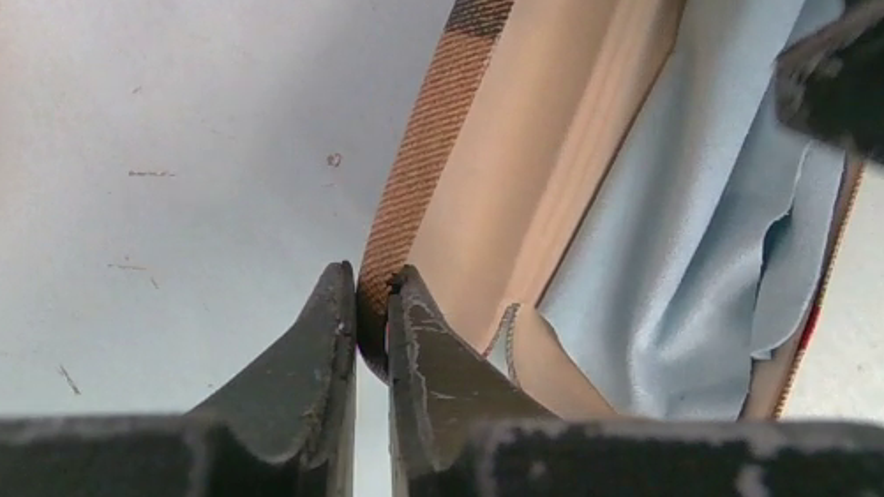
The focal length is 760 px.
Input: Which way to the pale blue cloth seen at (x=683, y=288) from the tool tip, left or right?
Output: Right.
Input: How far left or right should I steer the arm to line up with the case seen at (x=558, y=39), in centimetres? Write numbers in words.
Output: Right: four centimetres.
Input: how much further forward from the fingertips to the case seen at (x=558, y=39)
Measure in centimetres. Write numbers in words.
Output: Five centimetres.
